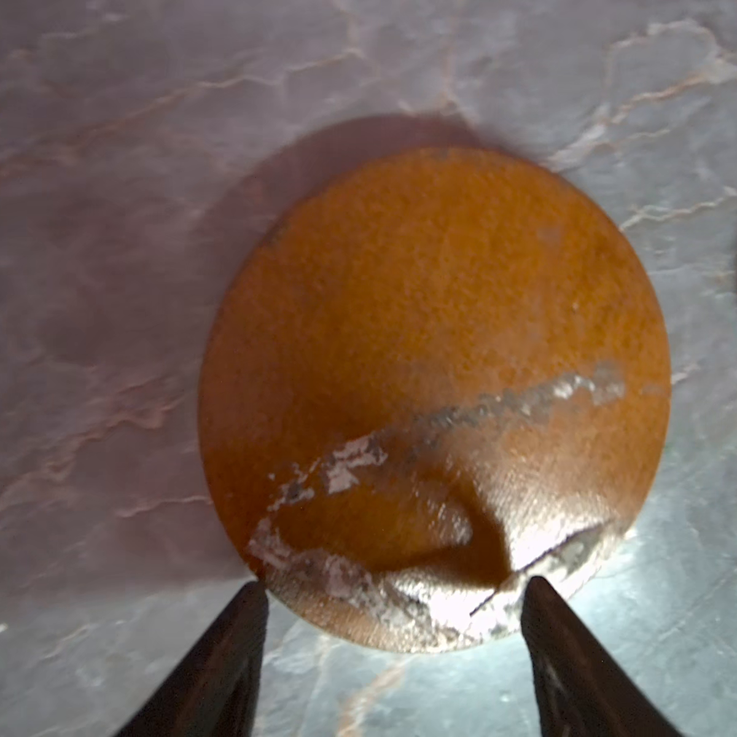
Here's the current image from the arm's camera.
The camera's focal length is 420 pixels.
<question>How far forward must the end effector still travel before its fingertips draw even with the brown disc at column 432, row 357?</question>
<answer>21mm.</answer>
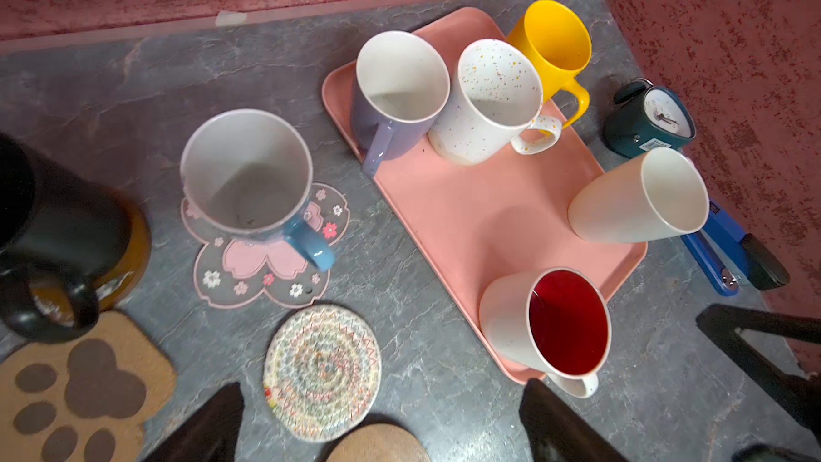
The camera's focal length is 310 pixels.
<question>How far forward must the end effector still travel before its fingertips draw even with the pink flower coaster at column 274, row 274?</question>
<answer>180mm.</answer>
